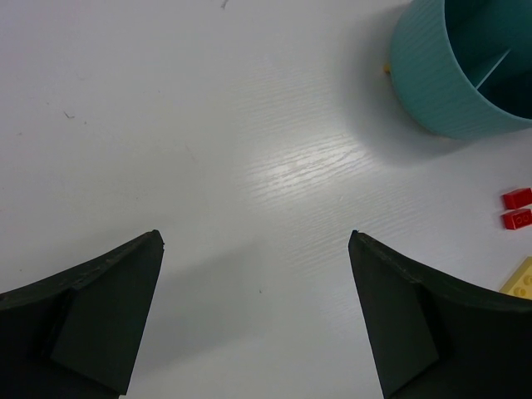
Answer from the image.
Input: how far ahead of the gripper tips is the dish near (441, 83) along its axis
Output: 0.139 m ahead.
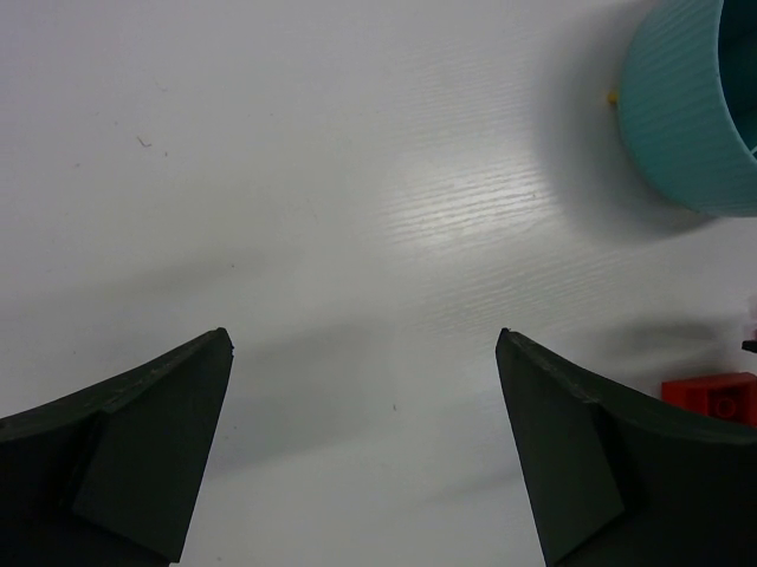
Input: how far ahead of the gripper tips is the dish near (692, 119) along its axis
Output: 0.121 m ahead.
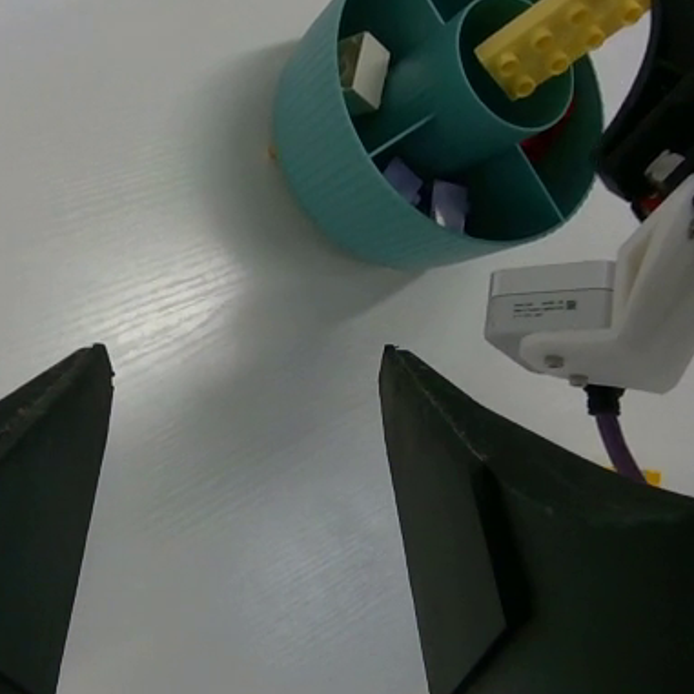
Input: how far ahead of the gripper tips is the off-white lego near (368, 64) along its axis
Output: 0.205 m ahead.
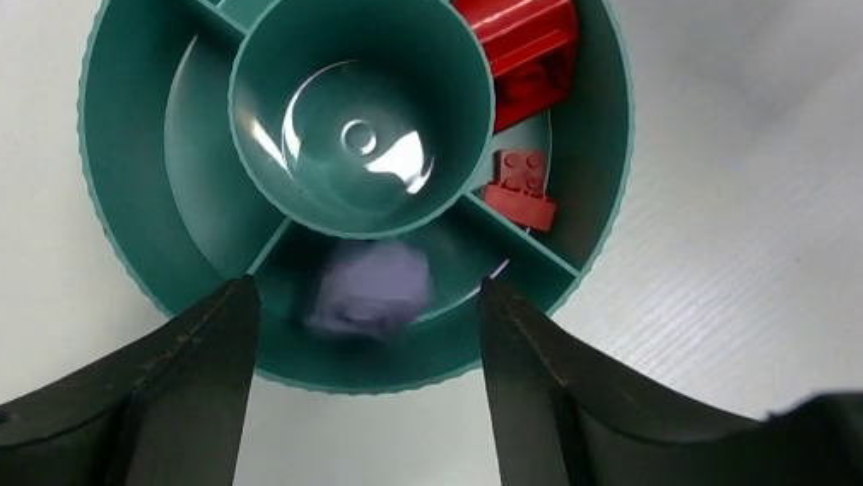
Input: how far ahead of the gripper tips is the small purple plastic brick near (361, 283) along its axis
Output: 0.034 m ahead.
